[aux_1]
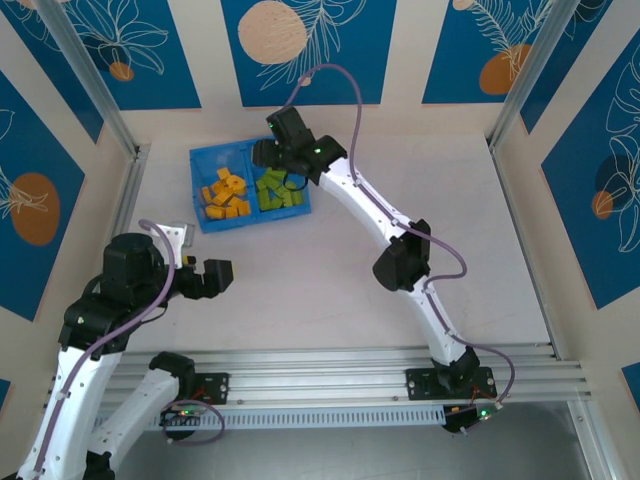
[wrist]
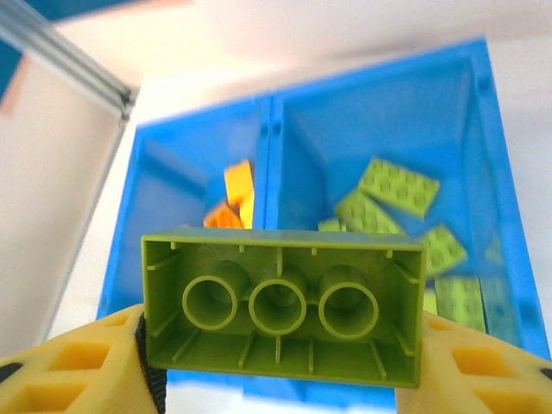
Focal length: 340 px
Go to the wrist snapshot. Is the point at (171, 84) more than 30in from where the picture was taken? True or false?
False
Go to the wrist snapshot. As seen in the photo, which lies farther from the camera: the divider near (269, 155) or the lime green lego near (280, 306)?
The divider is further.
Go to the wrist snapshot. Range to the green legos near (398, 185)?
Approximately 11.8in.
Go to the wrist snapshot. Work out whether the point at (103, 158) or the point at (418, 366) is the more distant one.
the point at (103, 158)
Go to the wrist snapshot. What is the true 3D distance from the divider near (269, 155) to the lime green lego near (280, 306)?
Just about 7.3in.
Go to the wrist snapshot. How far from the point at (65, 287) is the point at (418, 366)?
I'd say 22.0in.
